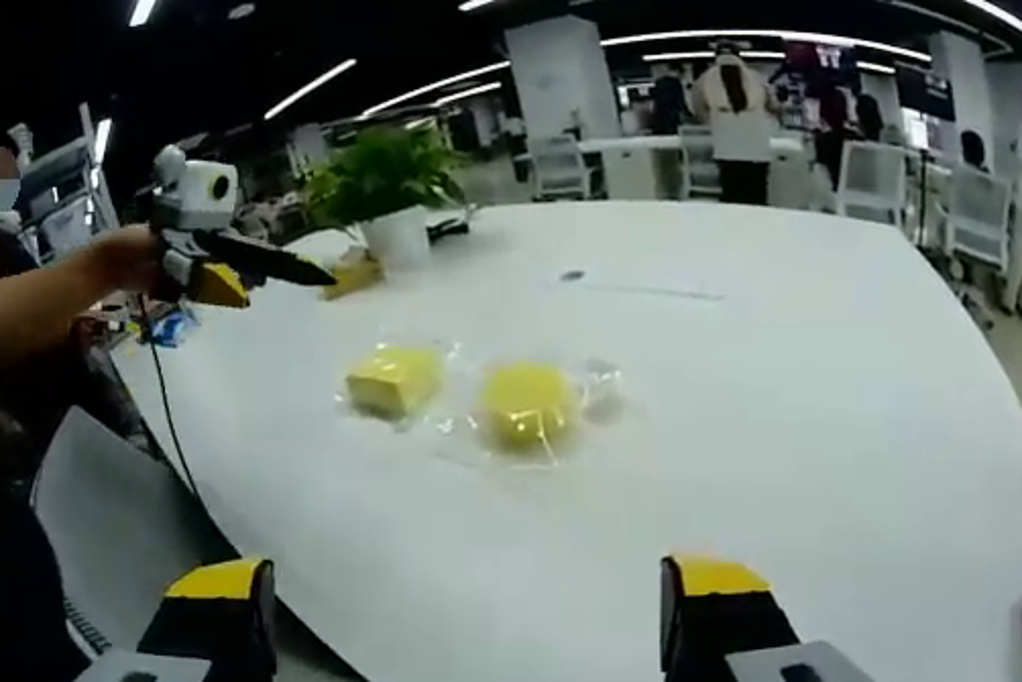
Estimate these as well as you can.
(1) If the yellow silicone block at x=391, y=381 and the potted plant swapped places, would the yellow silicone block at x=391, y=381 look bigger to the camera afterward?
Solution: no
(2) Would a student be correct in claiming the camera is closer to the yellow silicone block at x=391, y=381 than to the potted plant?
Solution: yes
